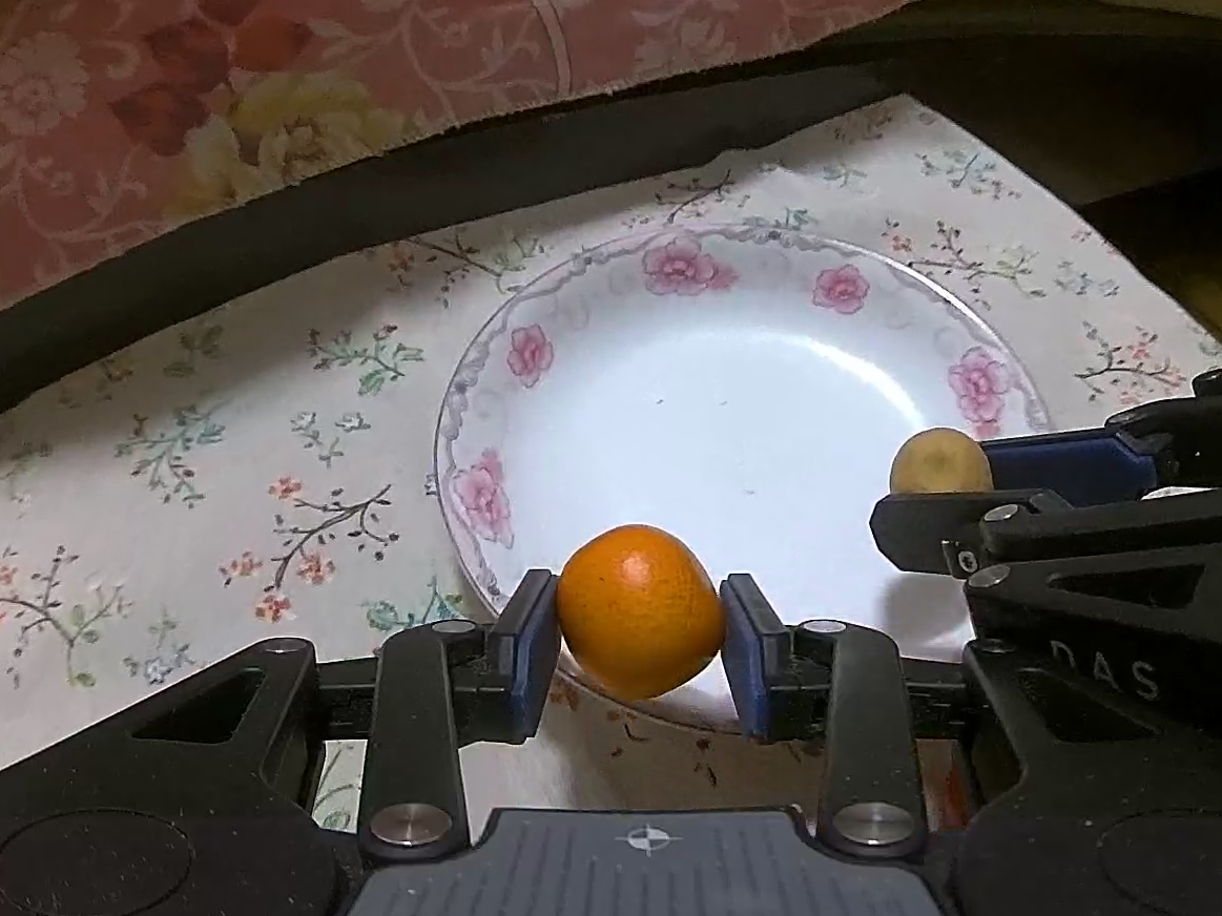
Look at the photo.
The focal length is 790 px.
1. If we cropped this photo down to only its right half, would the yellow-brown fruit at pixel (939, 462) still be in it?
Yes.
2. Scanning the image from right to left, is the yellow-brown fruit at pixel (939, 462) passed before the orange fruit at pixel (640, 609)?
Yes.
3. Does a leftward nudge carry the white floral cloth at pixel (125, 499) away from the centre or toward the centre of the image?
Away from the centre.
